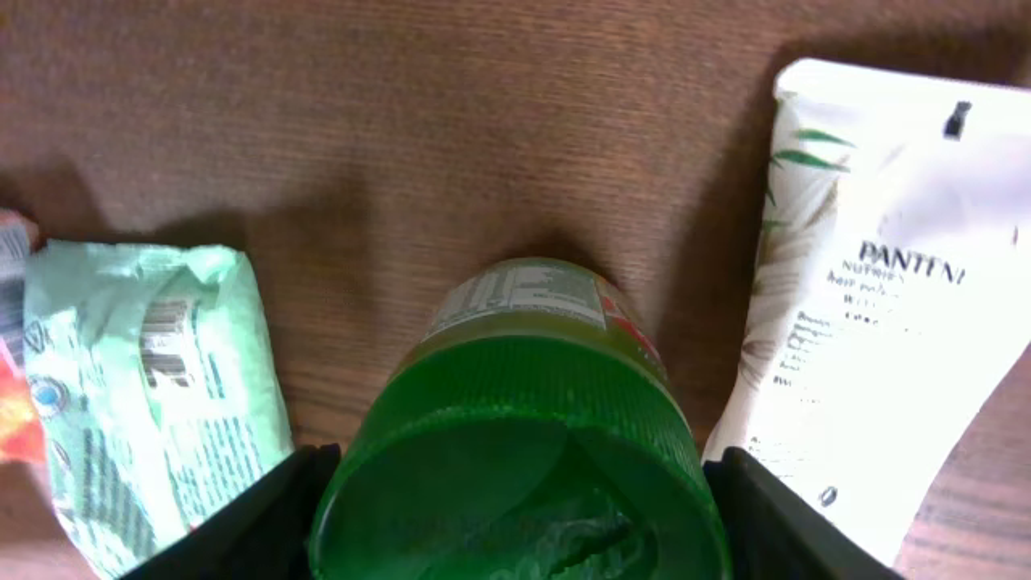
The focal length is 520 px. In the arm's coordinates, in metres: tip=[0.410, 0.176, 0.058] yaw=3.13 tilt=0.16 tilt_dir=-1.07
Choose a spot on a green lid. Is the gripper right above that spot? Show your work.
Green lid: pixel (521, 469)
Going straight down, the gripper lands at: (509, 480)
Error right in the picture ≈ 0.003 m
Error up in the picture ≈ 0.015 m
Picture right, in the arm's axes = (cos(yaw), sin(yaw)) = (cos(3.13), sin(3.13)) = (-1.000, 0.012)
Picture up, in the arm's axes = (-sin(yaw), cos(yaw)) = (-0.012, -1.000)
Move = error right · picture right + error up · picture up = 0.003 · (-1.000, 0.012) + 0.015 · (-0.012, -1.000) = (-0.003, -0.015) m
Goal = tip + move = (0.410, 0.176) + (-0.003, -0.015) = (0.407, 0.161) m
Length of the move = √((-0.003)² + (-0.015)²) = 0.015 m
Lined up (within 0.02 m)? 0.015 < 0.02, so yes
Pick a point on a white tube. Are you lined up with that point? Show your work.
White tube: pixel (890, 329)
Going straight down, the gripper lands at: (509, 480)
Error right in the picture ≈ 0.081 m
Error up in the picture ≈ 0.020 m
Picture right, in the arm's axes = (cos(yaw), sin(yaw)) = (cos(3.13), sin(3.13)) = (-1.000, 0.012)
Picture up, in the arm's axes = (-sin(yaw), cos(yaw)) = (-0.012, -1.000)
Move = error right · picture right + error up · picture up = 0.081 · (-1.000, 0.012) + 0.020 · (-0.012, -1.000) = (-0.081, -0.019) m
Goal = tip + move = (0.410, 0.176) + (-0.081, -0.019) = (0.329, 0.157) m
Length of the move = √((-0.081)² + (-0.019)²) = 0.083 m
Lined up (within 0.02 m)? 0.083 ≥ 0.02, so no
